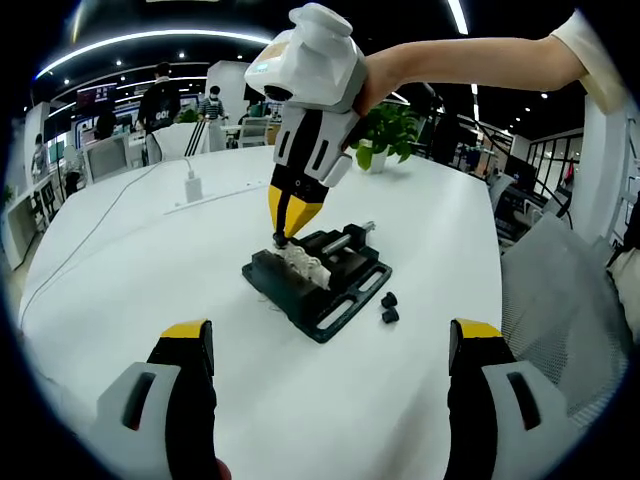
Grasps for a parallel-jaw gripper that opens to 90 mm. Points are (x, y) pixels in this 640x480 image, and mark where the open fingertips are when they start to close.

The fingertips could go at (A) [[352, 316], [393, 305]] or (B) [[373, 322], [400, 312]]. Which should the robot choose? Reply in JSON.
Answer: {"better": "B", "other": "slips"}

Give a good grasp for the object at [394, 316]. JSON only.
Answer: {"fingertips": [[372, 311], [405, 327]]}

